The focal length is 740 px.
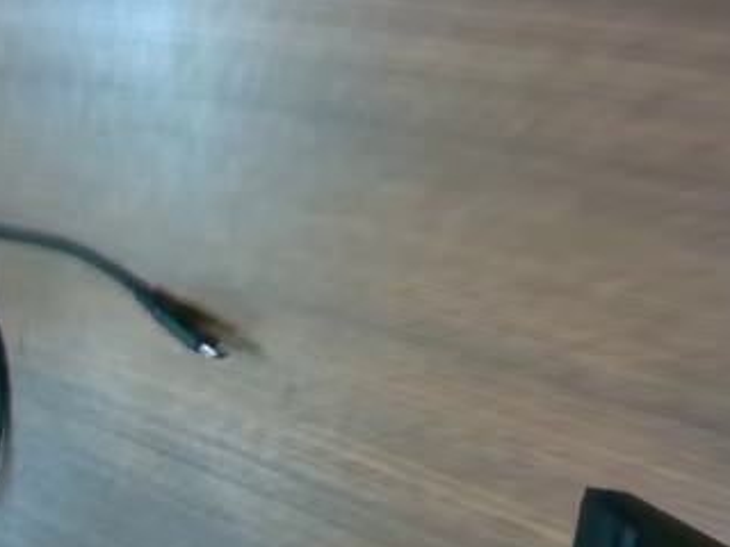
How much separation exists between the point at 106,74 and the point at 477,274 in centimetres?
14.2

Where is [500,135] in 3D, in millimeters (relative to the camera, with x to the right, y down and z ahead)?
(37, -39, 214)

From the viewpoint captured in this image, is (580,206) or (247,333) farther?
(247,333)

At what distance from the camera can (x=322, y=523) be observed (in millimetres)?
251

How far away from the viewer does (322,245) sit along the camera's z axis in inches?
9.21

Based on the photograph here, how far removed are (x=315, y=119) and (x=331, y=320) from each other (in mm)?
63

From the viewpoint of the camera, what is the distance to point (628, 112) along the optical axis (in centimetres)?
20.5

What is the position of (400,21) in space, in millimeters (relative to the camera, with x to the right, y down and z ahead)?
(9, -73, 216)

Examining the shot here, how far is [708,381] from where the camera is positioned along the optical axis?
0.21 meters

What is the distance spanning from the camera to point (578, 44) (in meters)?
0.20

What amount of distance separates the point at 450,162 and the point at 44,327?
16.5 cm

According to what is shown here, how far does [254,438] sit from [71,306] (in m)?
0.09

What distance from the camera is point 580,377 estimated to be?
8.65 inches

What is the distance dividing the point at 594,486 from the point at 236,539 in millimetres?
121

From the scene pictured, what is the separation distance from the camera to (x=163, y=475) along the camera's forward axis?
0.27m

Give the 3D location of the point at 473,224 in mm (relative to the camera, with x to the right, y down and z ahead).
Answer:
(30, -14, 220)

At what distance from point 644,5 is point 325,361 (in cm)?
13.3

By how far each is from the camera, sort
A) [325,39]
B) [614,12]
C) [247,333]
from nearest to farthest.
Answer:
[614,12] < [325,39] < [247,333]

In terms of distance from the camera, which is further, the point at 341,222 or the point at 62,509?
the point at 62,509

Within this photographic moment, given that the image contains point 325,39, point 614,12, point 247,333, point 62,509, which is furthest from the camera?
point 62,509

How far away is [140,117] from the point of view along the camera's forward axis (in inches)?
9.62

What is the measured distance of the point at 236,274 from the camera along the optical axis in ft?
0.80

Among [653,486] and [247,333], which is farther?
[247,333]
